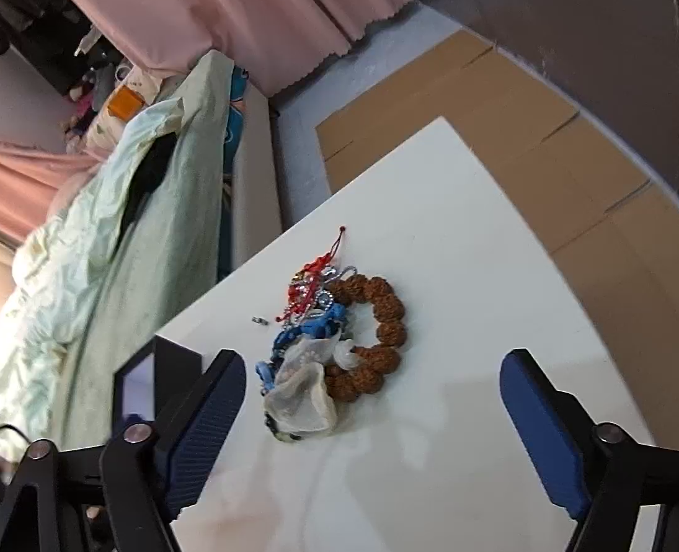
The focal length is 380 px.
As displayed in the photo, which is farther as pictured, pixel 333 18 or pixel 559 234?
pixel 333 18

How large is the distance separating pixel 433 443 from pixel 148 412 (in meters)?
0.286

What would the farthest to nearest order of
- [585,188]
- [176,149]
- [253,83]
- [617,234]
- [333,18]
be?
[253,83] > [333,18] > [176,149] > [585,188] > [617,234]

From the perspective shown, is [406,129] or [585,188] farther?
[406,129]

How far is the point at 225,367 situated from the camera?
0.100 m

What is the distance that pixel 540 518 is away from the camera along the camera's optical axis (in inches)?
5.54

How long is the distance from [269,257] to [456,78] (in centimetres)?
91.4

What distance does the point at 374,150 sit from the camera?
3.466 ft

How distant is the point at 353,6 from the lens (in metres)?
1.261

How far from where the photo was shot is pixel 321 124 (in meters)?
1.314

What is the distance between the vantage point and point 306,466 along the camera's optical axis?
0.241m

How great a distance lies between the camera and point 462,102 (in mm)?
917

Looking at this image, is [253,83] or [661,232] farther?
[253,83]

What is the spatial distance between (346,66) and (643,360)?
4.858ft

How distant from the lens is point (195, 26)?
1202 millimetres

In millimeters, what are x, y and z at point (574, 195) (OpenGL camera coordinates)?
(444, 149, -617)

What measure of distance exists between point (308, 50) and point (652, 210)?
140.8 centimetres

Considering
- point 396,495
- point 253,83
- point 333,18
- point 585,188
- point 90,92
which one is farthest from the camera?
point 90,92

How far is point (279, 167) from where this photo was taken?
4.422 feet

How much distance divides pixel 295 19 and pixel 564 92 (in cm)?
107.9

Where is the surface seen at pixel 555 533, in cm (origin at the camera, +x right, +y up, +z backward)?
(10.0, -12.7, -13.2)

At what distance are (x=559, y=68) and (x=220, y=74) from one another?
1077 millimetres

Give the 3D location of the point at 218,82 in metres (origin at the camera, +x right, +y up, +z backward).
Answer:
(-0.420, 0.642, -1.127)
